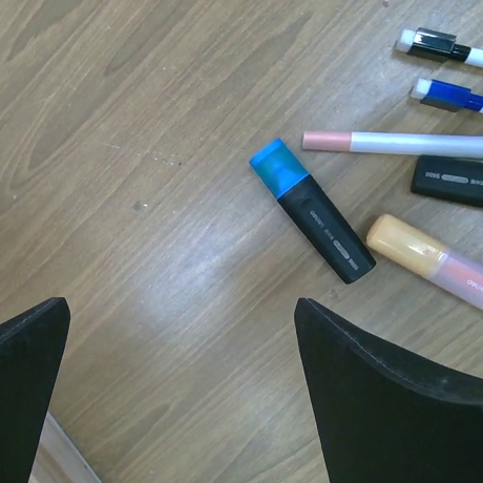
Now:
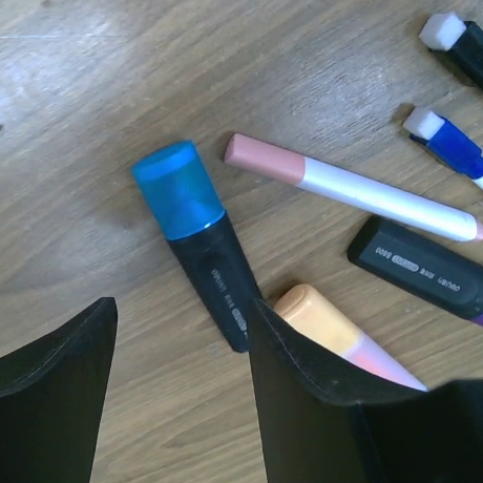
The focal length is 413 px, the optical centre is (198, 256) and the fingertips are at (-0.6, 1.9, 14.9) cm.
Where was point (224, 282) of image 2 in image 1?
[321, 220]
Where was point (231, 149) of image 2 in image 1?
[303, 140]
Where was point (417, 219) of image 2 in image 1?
[452, 150]
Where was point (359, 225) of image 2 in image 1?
[412, 168]
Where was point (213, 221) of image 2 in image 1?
[301, 178]
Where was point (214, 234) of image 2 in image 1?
[304, 186]
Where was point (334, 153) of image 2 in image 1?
[373, 126]
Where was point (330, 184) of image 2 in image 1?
[373, 140]
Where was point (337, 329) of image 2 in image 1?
[424, 245]
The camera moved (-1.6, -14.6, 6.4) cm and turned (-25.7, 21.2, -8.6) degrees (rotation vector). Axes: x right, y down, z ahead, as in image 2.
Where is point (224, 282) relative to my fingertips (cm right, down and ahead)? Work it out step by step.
In image 1: (321, 220)
Lens distortion: small
Corrected for the turn = (321, 220) rotated by (25.7, -21.2, 8.6) degrees = (188, 26)
Disparity in y = 26 − 282 = -256 px
Pixels from centre = 26 − 256 = -230 px
Depth = (focal length × move down − pixels from centre × move ahead) / disparity = (413 × (-14.6) − (-230) × 6.4) / (-256) = (-6029.8 − (-1472)) / (-256) = -4557.8 / (-256) = 17.8 cm
Right of the camera = (x − centre x) × depth / focal length = (224 − 198) × 17.8 / 413 = 1.1 cm
Down from the camera = (y − centre y) × depth / focal length = (282 − 256) × 17.8 / 413 = 1.1 cm
Offset = (right, down, depth) − fingertips = (1.1, 1.1, 17.8) − (-0.6, 1.9, 14.9) = (1.7, -0.8, 2.9) cm
Between the fingers? no
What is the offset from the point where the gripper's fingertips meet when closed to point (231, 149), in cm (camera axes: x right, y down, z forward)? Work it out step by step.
In image 1: (303, 140)
Lens distortion: small
Corrected for the turn = (303, 140) rotated by (25.7, -21.2, 8.6) degrees = (189, -88)
Disparity in y = -88 − 149 = -237 px
Pixels from centre = -88 − 256 = -344 px
Depth = (focal length × move down − pixels from centre × move ahead) / disparity = (413 × (-14.6) − (-344) × 6.4) / (-237) = (-6029.8 − (-2201.6)) / (-237) = -3828.2 / (-237) = 16.2 cm
Right of the camera = (x − centre x) × depth / focal length = (231 − 198) × 16.2 / 413 = 1.3 cm
Down from the camera = (y − centre y) × depth / focal length = (149 − 256) × 16.2 / 413 = -4.2 cm
Offset = (right, down, depth) − fingertips = (1.3, -4.2, 16.2) − (-0.6, 1.9, 14.9) = (1.9, -6.1, 1.3) cm
Between the fingers? no
